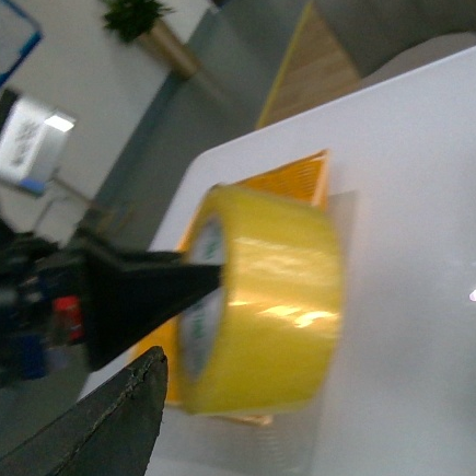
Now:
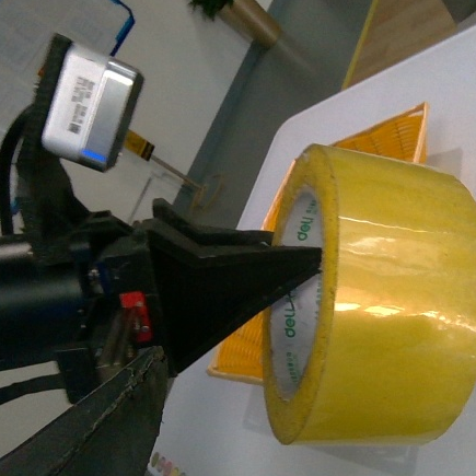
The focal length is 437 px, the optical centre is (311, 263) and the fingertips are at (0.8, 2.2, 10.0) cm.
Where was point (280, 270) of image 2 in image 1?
[190, 282]
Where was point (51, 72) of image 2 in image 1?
out of view
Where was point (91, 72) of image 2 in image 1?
[34, 119]
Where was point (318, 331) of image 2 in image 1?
[218, 329]
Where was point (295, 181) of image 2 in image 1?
[204, 212]
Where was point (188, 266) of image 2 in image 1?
[114, 277]
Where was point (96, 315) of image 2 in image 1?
[34, 317]
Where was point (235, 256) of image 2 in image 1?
[153, 270]
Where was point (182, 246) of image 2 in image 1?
[108, 261]
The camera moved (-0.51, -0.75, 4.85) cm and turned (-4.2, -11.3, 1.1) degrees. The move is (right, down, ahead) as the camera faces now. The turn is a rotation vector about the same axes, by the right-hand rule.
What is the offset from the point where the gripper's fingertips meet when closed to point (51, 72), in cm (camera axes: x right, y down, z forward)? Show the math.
Same point in image 1: out of view, so can't triangulate
Depth ≈ 14.3 cm
Right of the camera = (x - centre x) * depth / focal length = (51 - 311) * 14.3 / 437 = -8.5 cm
Down from the camera = (y - centre y) * depth / focal length = (72 - 263) * 14.3 / 437 = -6.3 cm
From the fingertips = (right, down, depth) - fingertips = (-8.5, -6.3, 14.3) - (0.8, 2.2, 10.0) = (-9.3, -8.5, 4.3) cm
If I closed now, would that point be between the fingertips? no
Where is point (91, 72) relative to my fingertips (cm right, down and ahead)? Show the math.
Same point in image 1: (34, 119)
Lens distortion: small
With the camera's turn undone = (34, 119) rotated by (4.2, 11.3, -1.1) degrees = (135, 103)
Shift in x = 135 - 91 = 44 px
Pixels from centre = 135 - 311 = -176 px
Depth = (focal length * move right - pixels from centre * move ahead) / shift = (437 * (-0.51) - (-176) * 4.85) / 44 = (-222.87 - (-853.6)) / 44 = 630.73 / 44 = 14.3 cm
Right of the camera = (x - centre x) * depth / focal length = (91 - 311) * 14.3 / 437 = -7.2 cm
Down from the camera = (y - centre y) * depth / focal length = (72 - 263) * 14.3 / 437 = -6.3 cm
From the fingertips = (right, down, depth) - fingertips = (-7.2, -6.3, 14.3) - (0.8, 2.2, 10.0) = (-8.0, -8.5, 4.3) cm
If I closed now, would that point be between the fingertips? no
